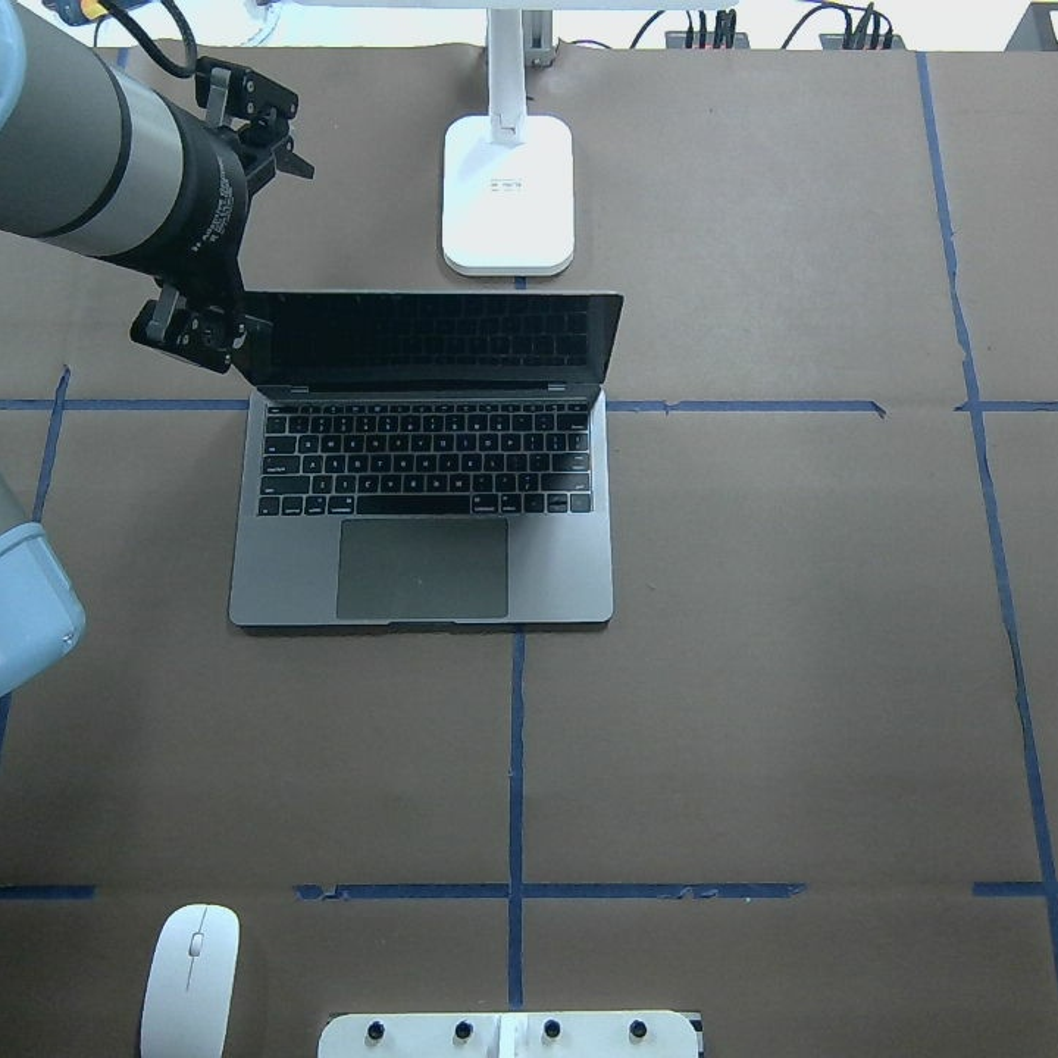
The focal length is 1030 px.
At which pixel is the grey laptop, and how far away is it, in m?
(409, 456), 0.867 m
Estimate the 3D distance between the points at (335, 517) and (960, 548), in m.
0.519
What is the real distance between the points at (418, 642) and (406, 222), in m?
0.405
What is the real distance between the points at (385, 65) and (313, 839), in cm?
74.3
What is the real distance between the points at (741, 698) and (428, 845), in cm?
26.6
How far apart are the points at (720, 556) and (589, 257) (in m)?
0.310
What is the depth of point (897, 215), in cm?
97.2
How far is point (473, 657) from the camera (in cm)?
82.0
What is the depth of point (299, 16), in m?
1.193
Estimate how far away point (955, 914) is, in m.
0.756
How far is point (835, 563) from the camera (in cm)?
85.3
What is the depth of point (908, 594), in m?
0.840
